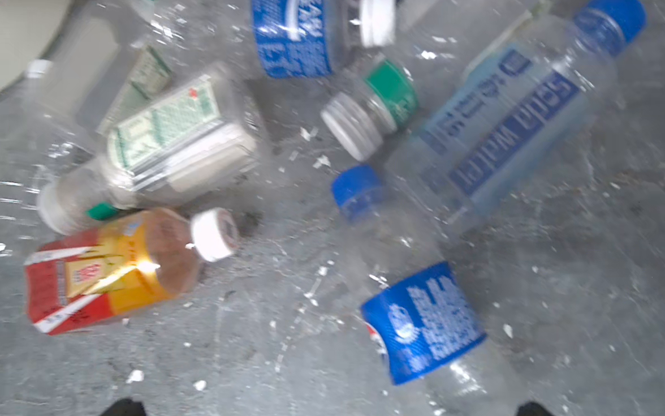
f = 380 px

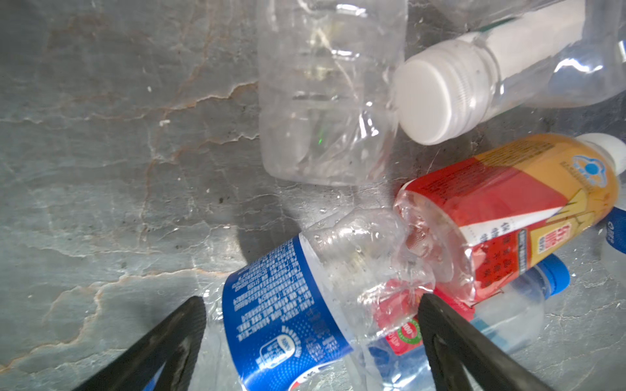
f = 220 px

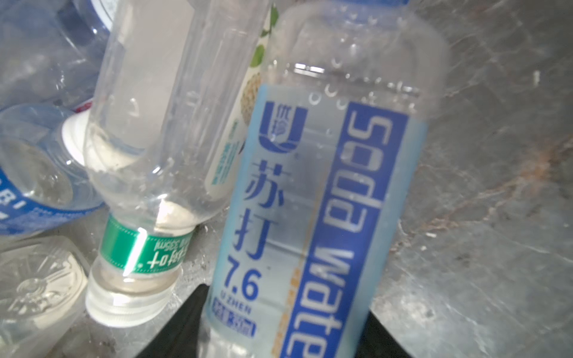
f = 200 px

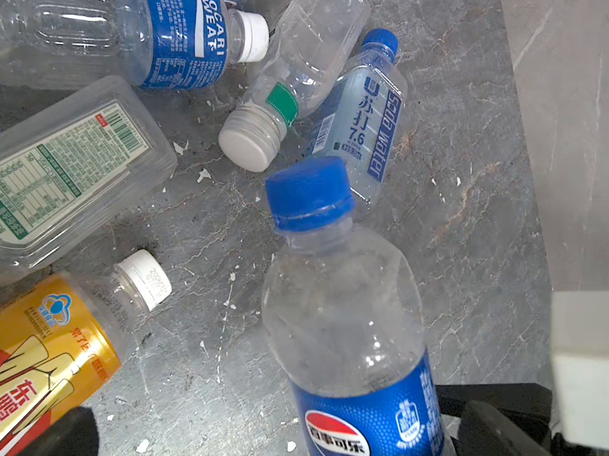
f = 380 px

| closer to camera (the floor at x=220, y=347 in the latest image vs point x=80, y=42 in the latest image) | point x=80, y=42 in the latest image |
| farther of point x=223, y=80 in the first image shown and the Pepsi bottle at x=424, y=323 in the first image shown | point x=223, y=80 in the first image shown |
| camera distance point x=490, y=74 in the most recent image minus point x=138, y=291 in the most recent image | 12.9 inches |
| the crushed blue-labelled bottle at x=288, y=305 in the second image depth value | 3.3 inches |
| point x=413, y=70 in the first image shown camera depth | 8.7 inches |
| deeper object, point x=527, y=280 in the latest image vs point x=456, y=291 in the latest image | point x=527, y=280 in the latest image |
